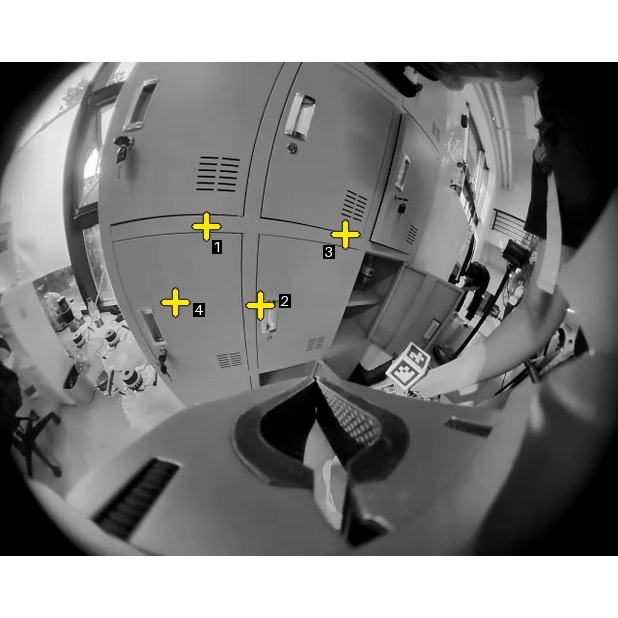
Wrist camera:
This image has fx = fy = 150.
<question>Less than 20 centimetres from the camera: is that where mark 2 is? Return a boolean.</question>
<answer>false</answer>
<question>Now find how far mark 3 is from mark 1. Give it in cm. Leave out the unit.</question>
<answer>30.2</answer>
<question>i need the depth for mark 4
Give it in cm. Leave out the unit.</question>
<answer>23.9</answer>
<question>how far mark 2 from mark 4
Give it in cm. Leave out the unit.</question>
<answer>19.0</answer>
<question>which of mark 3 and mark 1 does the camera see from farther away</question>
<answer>mark 3</answer>
